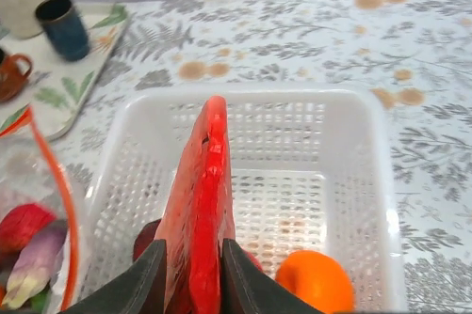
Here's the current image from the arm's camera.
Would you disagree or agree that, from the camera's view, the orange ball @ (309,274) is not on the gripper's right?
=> Disagree.
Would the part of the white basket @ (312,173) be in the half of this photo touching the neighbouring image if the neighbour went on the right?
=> Yes.
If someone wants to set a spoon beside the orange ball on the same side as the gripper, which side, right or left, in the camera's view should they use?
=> Left.
